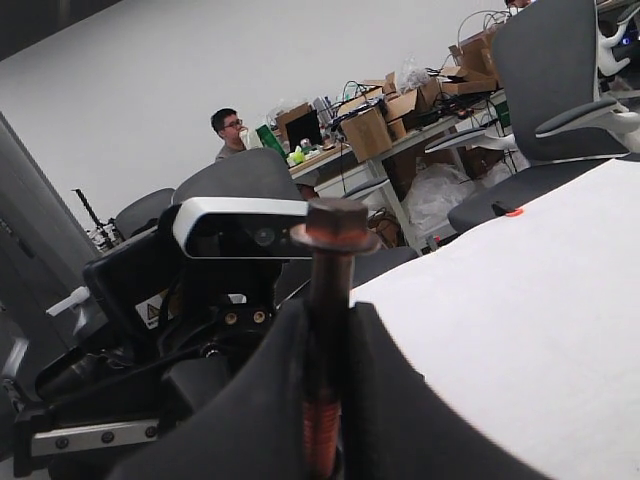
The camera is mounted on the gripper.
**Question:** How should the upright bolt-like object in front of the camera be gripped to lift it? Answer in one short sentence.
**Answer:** Close the fingers firmly around its narrow shaft, just below the wider head, and keep it upright.

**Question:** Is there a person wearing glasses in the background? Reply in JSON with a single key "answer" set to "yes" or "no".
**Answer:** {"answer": "yes"}

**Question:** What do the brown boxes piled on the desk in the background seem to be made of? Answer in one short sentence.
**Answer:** They seem to be made of cardboard.

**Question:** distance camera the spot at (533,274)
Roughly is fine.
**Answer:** Roughly 0.5 meters.

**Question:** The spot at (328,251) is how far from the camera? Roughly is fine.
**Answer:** Around 0.1 meters.

